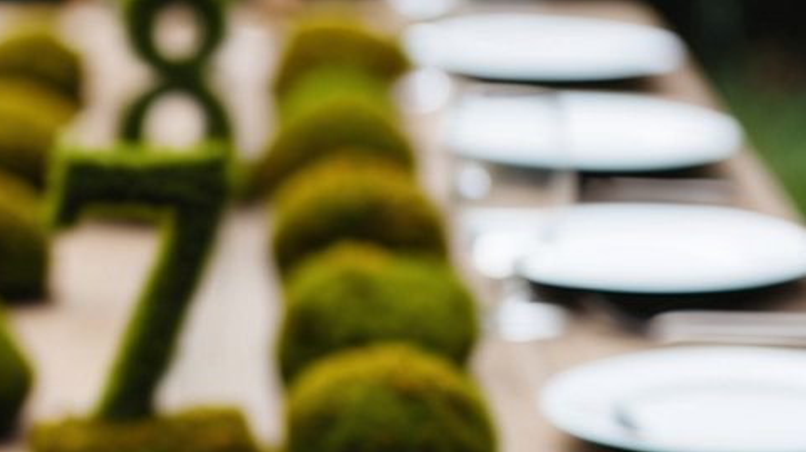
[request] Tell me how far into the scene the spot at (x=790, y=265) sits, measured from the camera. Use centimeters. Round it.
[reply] 252
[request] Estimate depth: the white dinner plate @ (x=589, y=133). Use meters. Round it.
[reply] 2.90
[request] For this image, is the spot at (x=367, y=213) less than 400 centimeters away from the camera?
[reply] Yes
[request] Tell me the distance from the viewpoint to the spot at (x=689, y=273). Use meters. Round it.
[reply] 2.51
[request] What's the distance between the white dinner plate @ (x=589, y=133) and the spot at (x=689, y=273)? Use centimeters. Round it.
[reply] 41
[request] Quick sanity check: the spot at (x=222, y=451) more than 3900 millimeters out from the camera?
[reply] No
